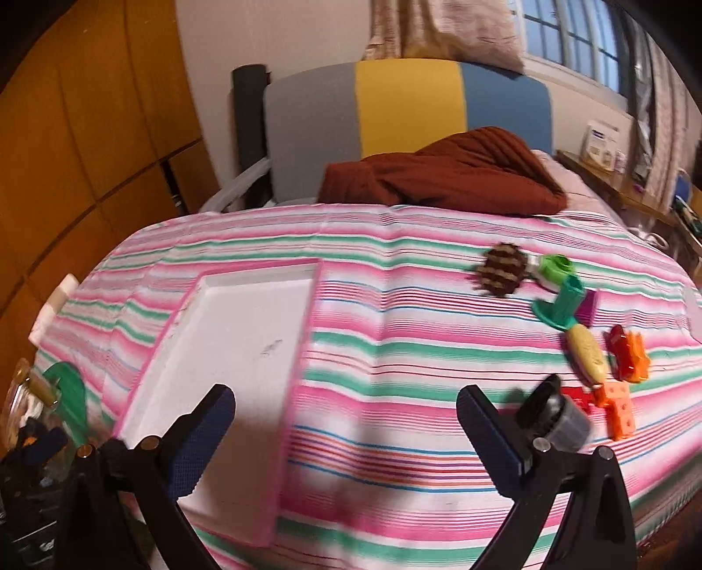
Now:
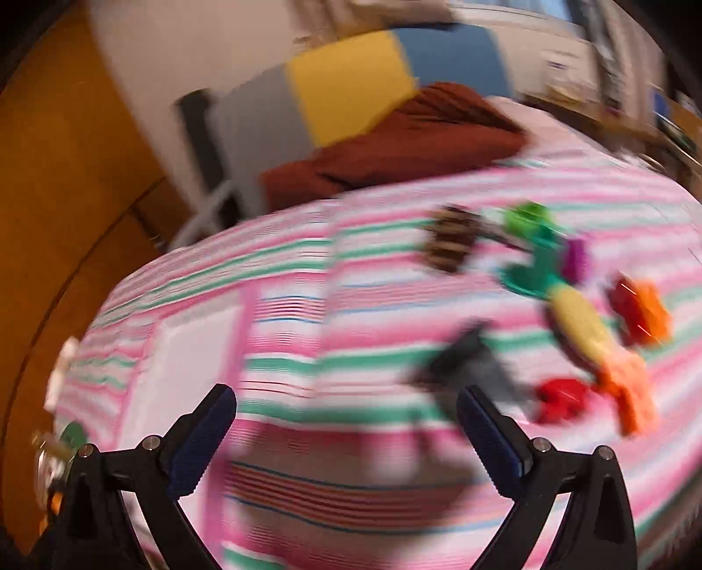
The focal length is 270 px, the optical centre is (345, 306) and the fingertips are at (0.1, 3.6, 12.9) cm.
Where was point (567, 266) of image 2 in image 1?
[580, 310]
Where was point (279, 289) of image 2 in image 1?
[345, 275]
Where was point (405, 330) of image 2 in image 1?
[460, 333]
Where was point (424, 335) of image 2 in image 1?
[476, 339]
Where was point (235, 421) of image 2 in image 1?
[298, 387]
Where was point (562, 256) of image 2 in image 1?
[579, 302]
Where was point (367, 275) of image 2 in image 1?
[428, 281]
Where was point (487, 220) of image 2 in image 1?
[530, 261]
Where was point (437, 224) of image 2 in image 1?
[492, 254]
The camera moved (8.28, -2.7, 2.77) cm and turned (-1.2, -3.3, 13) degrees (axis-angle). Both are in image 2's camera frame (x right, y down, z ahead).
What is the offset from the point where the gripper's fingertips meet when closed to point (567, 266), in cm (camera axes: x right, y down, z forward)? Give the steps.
In image 1: (580, 310)
Lens distortion: too large to triangulate
Depth ≈ 18.3 cm
Right of the camera ≈ 20.3 cm
Down from the camera ≈ -3.6 cm
Offset = (right, down, depth) - fingertips = (20.3, -3.6, 18.3) - (0.1, 3.6, 12.9) = (20.2, -7.2, 5.4) cm
Is that point where the fingertips would close? no
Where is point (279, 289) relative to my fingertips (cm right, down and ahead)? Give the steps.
In image 1: (345, 275)
Lens distortion: small
Corrected for the turn = (345, 275) rotated by (1.2, 3.3, -13) degrees = (353, 268)
Shift in x = 353 - 279 = 74 px
Pixels from centre = 353 - 345 = 8 px
Depth = (focal length · move right - pixels from centre · move ahead) / shift = (270 · 8.28 - 8 · 2.77) / 74 = (2235.6 - 22.16) / 74 = 2213.44 / 74 = 29.9 cm
Right of the camera = (x - centre x) · depth / focal length = (279 - 345) · 29.9 / 270 = -7.3 cm
Down from the camera = (y - centre y) · depth / focal length = (289 - 306) · 29.9 / 270 = -1.9 cm
Offset = (right, down, depth) - fingertips = (-7.3, -1.9, 29.9) - (0.1, 3.6, 12.9) = (-7.4, -5.5, 17.0) cm
Is that point where the fingertips would close? no
